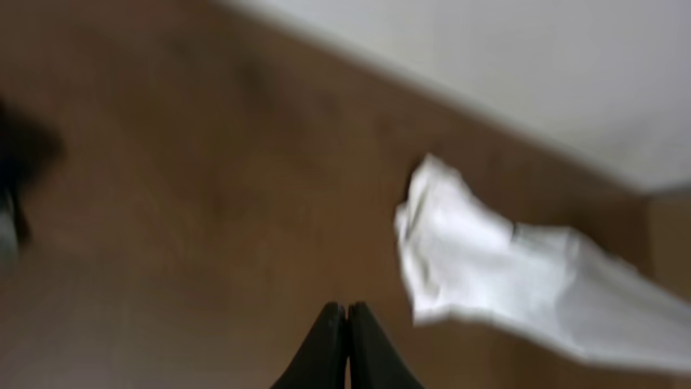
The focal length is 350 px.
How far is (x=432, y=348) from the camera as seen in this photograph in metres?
0.489

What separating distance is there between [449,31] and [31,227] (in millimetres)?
524

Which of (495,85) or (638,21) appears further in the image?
(495,85)

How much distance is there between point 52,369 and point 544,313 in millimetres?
656

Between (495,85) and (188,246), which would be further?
(495,85)

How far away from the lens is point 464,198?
54.1cm

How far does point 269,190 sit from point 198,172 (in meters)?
0.084

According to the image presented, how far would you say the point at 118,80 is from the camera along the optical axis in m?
0.379

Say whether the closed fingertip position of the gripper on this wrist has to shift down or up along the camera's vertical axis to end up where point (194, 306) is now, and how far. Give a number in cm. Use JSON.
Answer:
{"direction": "down", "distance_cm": 8.2}

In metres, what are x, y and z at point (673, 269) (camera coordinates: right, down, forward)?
(0.734, 0.168, 0.784)

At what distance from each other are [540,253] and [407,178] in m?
0.264

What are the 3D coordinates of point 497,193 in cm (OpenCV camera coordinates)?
(26.5, -0.2, 62.4)

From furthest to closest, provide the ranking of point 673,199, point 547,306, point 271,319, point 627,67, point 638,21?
point 673,199
point 547,306
point 627,67
point 638,21
point 271,319

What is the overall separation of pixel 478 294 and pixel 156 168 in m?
0.469

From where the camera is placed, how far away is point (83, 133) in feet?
1.157

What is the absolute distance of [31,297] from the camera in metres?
0.307

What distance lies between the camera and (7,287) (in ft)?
0.989

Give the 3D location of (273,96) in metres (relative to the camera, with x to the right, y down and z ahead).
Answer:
(-0.098, -0.130, 0.461)

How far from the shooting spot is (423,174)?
0.521 metres

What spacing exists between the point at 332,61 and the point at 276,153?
6.95 inches

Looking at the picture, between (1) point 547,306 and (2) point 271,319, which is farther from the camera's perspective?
(1) point 547,306

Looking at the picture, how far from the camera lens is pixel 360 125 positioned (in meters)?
0.516

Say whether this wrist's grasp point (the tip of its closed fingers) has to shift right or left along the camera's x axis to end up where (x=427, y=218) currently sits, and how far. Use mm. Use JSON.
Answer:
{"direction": "right", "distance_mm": 114}

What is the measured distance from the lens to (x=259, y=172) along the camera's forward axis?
43.0 cm

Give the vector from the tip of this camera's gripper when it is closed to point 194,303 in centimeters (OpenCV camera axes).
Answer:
(-16.0, 7.9, 27.1)

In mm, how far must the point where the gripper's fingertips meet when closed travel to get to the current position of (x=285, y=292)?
335

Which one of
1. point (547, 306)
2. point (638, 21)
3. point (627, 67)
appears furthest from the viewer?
point (547, 306)
